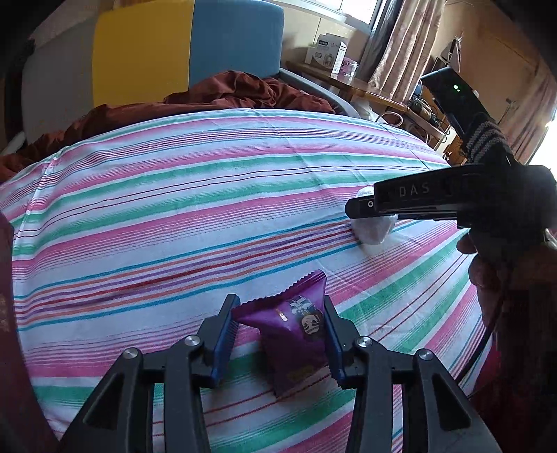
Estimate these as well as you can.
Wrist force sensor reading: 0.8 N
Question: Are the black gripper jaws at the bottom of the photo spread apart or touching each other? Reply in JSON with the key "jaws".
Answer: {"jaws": "spread apart"}

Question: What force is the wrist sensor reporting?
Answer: The wrist sensor is reporting a force of 0.8 N.

Question: farther from camera: the spot near [374, 233] or the purple snack packet near [292, 335]?
Answer: the spot near [374, 233]

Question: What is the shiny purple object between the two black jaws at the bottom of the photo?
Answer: a small foil packet

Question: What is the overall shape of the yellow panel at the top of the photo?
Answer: roughly rectangular

